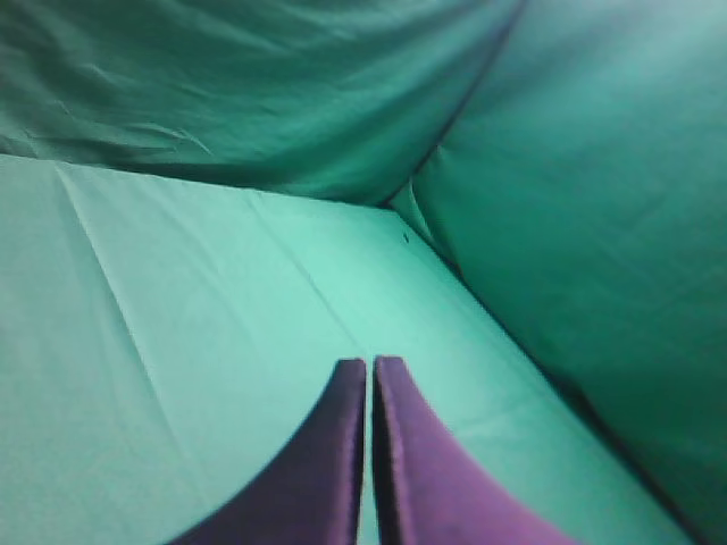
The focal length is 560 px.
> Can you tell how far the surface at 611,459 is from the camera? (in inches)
Depth: 28.0 inches.
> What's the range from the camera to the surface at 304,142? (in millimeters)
It's 729 millimeters away.
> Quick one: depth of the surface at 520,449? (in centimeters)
Somewhere near 60.6 centimeters.
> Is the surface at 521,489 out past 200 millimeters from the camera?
Yes
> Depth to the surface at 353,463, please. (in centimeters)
7.8 centimeters.
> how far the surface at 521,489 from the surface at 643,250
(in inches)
It's about 11.7 inches.
